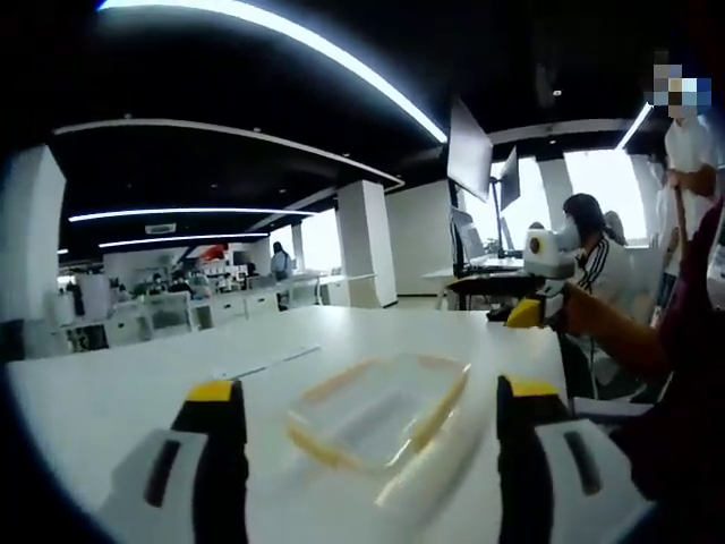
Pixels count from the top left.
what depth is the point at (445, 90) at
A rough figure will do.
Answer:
221 cm
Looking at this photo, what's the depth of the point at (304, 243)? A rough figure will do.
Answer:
618 cm
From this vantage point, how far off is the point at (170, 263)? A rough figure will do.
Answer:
466 cm
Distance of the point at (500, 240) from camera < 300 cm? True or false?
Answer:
true
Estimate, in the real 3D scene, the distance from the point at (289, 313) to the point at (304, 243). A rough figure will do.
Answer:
533 cm
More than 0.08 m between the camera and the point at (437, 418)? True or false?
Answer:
true
